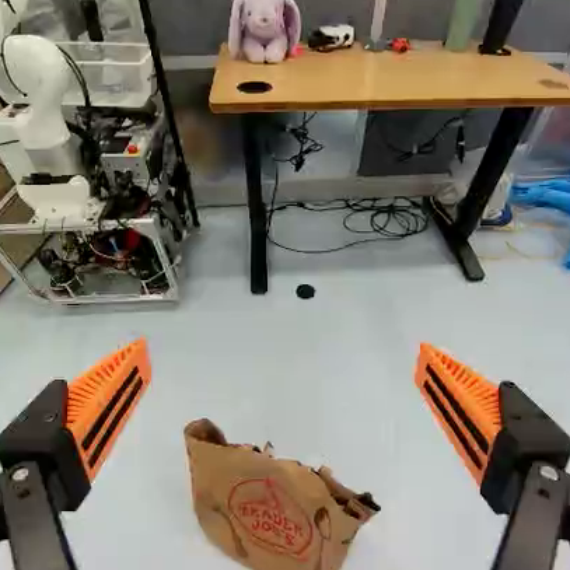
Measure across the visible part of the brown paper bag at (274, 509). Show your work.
Real size: about 34.5 cm
Endpoints: (186, 459), (346, 551)
Size in pixels = sqrt((346 - 186)^2 + (551 - 459)^2) = 185 px
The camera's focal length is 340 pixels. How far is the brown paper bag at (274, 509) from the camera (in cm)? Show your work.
Distance = focal length * real size / size in pixels = 340 * 34.5 / 185 = 63.4 cm
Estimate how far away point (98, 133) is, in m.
1.059
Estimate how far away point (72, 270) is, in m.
1.169
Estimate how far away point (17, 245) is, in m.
1.324
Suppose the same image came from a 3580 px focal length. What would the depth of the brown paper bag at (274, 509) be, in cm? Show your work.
Distance = focal length * real size / size in pixels = 3580 * 34.5 / 185 = 667.6 cm
